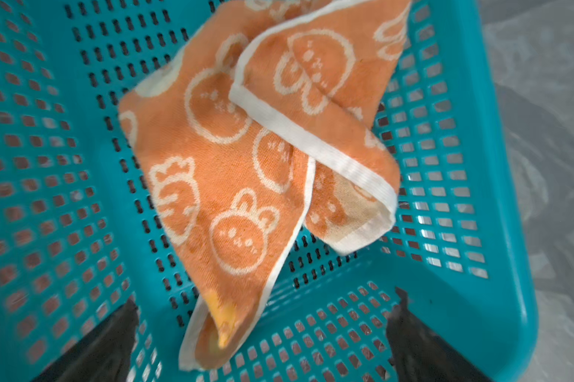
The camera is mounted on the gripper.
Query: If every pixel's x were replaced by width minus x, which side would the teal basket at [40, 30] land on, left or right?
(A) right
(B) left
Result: A
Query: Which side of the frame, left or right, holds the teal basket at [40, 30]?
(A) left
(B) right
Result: A
